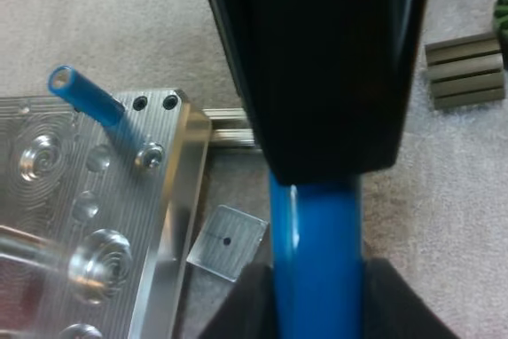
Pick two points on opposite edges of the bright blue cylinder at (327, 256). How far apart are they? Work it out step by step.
Actual size ≈ 1.4 cm
Edges: (274, 257), (361, 256)
Apparent size = √((361 − 274)² + (257 − 256)²) = 87 px
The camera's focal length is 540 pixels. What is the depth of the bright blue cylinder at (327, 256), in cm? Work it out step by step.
Distance = focal length × actual size / apparent size = 540 × 1.4 / 87 = 8.7 cm
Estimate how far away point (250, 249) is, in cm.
31.0
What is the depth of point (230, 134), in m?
0.355
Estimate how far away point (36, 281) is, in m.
0.314
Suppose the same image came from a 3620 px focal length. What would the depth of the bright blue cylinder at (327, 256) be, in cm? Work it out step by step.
Distance = focal length × actual size / apparent size = 3620 × 1.4 / 87 = 58.3 cm
